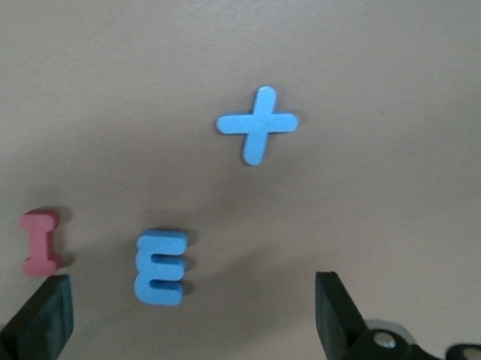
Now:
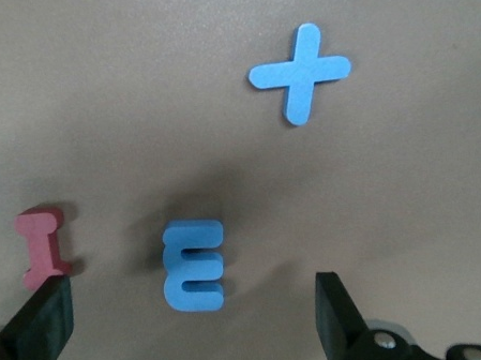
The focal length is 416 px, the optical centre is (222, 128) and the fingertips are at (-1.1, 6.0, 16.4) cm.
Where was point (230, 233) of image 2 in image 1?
[192, 244]
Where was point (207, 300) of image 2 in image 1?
[168, 296]
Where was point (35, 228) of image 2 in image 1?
[36, 226]
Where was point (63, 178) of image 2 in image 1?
[62, 188]
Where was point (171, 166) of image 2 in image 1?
[150, 187]
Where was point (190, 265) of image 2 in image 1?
[157, 267]
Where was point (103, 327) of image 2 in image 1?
[82, 311]
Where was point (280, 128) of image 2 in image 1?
[238, 165]
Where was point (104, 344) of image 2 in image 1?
[82, 325]
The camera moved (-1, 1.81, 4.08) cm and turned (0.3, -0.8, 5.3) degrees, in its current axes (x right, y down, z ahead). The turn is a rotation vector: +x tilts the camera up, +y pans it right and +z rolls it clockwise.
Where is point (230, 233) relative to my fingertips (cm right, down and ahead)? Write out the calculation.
In image 1: (192, 244)
Lens distortion: small
Corrected for the turn = (192, 244) rotated by (-0.3, 0.8, -5.3) degrees = (209, 248)
Parallax in x = 209 − 230 = -21 px
Pixels from centre = 209 − 222 = -13 px
Depth = (focal length × move right − pixels from centre × move ahead) / parallax = (416 × (-1) − (-13) × 4.08) / (-21) = (-416 − (-53.04)) / (-21) = -362.96 / (-21) = 17.3 cm
Right of the camera = (x − centre x) × depth / focal length = (230 − 222) × 17.3 / 416 = 0.3 cm
Down from the camera = (y − centre y) × depth / focal length = (233 − 128) × 17.3 / 416 = 4.4 cm
Offset = (right, down, depth) − fingertips = (0.3, 4.4, 17.3) − (-1.1, 6.0, 16.4) = (1.4, -1.6, 0.9) cm
Would closing now pinch that exact spot? maybe
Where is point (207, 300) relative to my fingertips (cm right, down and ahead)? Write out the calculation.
In image 1: (168, 296)
Lens distortion: small
Corrected for the turn = (168, 296) rotated by (-0.3, 0.8, -5.3) degrees = (190, 302)
Parallax in x = 190 − 207 = -17 px
Pixels from centre = 190 − 222 = -32 px
Depth = (focal length × move right − pixels from centre × move ahead) / parallax = (416 × (-1) − (-32) × 4.08) / (-17) = (-416 − (-130.56)) / (-17) = -285.44 / (-17) = 16.8 cm
Right of the camera = (x − centre x) × depth / focal length = (207 − 222) × 16.8 / 416 = -0.6 cm
Down from the camera = (y − centre y) × depth / focal length = (300 − 128) × 16.8 / 416 = 6.9 cm
Offset = (right, down, depth) − fingertips = (-0.6, 6.9, 16.8) − (-1.1, 6.0, 16.4) = (0.5, 0.9, 0.4) cm
Would closing now pinch that exact spot? maybe
